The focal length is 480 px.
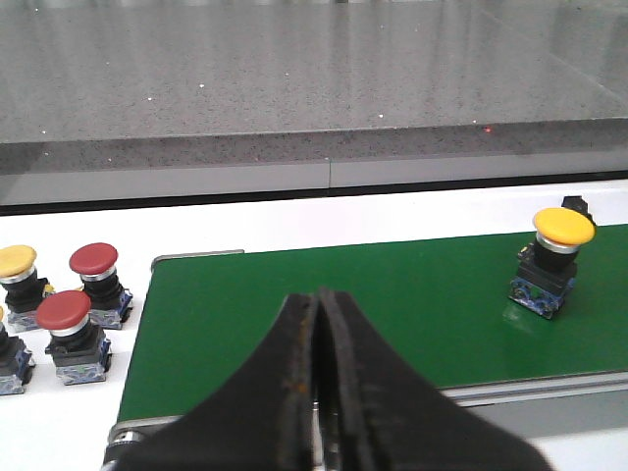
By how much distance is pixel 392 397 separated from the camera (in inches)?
2.78

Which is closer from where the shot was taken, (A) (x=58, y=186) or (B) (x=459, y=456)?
(B) (x=459, y=456)

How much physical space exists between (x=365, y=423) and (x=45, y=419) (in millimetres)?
390

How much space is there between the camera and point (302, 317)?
4.01 inches

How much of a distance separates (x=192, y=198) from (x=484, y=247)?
1.178 ft

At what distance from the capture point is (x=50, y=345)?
1.226 feet

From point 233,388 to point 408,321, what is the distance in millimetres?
301

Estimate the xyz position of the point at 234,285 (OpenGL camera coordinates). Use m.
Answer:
(-0.066, -0.058, -0.390)

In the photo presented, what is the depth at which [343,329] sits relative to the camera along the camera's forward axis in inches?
3.82

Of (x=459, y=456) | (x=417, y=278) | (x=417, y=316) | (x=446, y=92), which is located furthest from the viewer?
(x=446, y=92)

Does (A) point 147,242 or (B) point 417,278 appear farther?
(A) point 147,242

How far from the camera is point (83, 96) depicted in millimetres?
643

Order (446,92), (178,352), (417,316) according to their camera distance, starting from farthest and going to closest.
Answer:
1. (446,92)
2. (417,316)
3. (178,352)

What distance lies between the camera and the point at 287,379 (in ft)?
0.248

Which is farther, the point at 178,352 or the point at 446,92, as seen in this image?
the point at 446,92

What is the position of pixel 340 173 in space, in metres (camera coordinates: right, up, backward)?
(0.032, 0.051, -0.606)

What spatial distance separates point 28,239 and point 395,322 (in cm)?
43.3

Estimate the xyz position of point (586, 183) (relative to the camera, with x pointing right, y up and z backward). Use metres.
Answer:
(0.357, 0.040, -0.639)

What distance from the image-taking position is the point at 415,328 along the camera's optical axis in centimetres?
35.2

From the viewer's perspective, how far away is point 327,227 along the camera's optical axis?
0.566 m

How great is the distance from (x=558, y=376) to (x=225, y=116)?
446mm

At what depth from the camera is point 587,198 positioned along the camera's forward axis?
0.608 m

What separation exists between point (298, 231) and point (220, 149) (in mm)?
133
